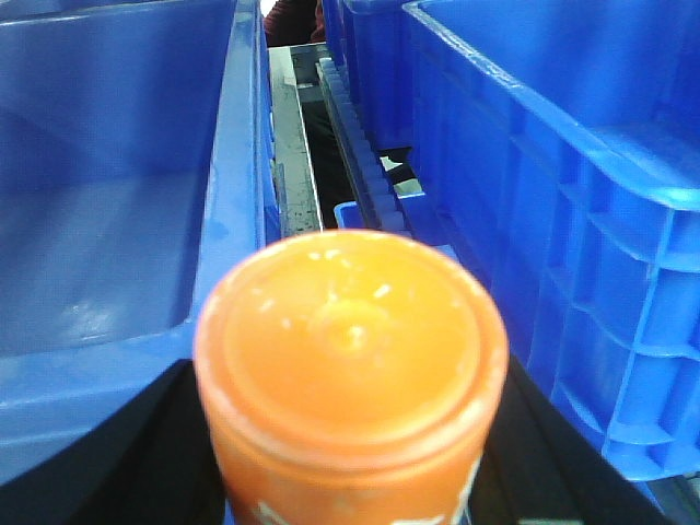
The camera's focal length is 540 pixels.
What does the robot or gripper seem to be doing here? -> moving an item between bins
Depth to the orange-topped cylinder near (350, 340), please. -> approx. 8.0 cm
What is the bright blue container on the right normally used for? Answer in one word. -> storage
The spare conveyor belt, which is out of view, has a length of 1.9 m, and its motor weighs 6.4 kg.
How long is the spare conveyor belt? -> 1.9 m
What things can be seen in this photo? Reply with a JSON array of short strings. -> ["shiny orange rounded object", "dark gripper fingers", "grey-blue bin", "bright blue bin", "metal rail"]
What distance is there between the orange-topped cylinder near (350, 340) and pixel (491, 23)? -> approx. 53.4 cm
